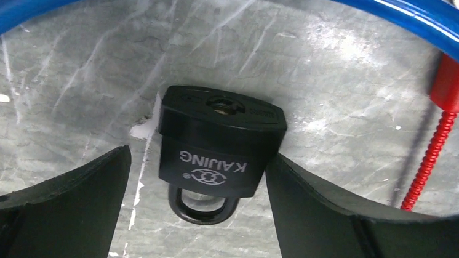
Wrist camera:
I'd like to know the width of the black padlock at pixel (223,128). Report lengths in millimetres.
roughly 50 mm
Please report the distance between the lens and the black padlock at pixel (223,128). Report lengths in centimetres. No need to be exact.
roughly 11 cm
